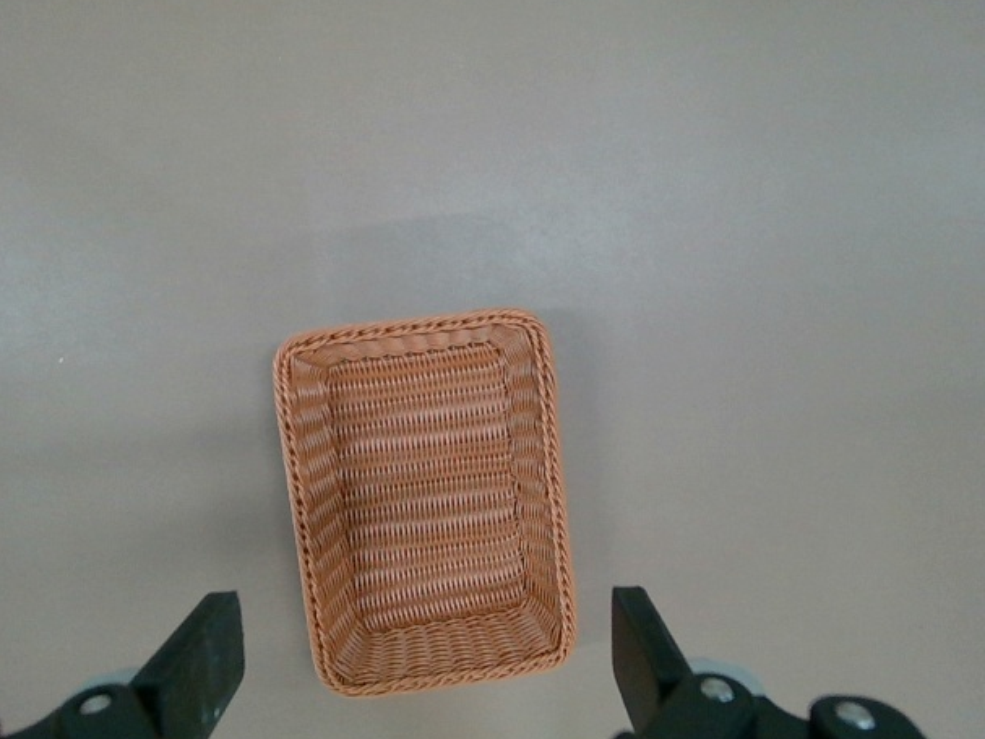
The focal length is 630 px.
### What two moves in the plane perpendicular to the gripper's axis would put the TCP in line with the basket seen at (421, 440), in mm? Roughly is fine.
left: 32 millimetres; down: 60 millimetres

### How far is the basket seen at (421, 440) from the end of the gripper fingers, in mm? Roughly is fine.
449 millimetres

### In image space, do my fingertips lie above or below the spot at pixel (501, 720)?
above

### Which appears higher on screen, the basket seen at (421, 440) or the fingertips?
the basket seen at (421, 440)

